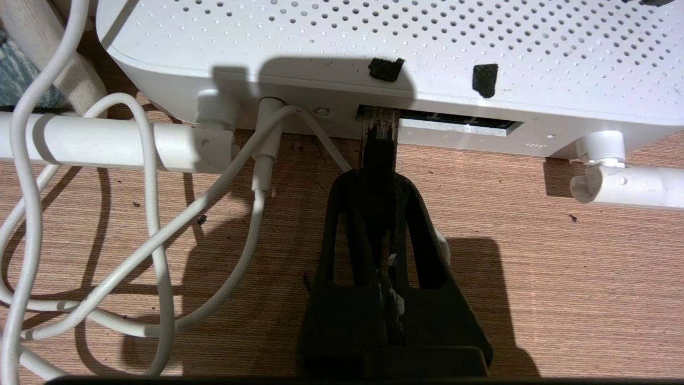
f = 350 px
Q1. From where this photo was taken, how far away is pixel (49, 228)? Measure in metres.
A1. 0.112 metres.

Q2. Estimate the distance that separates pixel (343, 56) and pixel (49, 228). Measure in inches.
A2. 4.3 inches.

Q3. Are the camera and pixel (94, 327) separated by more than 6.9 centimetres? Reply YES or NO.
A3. YES.

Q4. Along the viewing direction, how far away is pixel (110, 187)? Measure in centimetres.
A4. 11.7 centimetres.

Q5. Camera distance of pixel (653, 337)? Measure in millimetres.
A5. 122 millimetres.

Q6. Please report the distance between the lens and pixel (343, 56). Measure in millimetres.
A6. 101 millimetres.

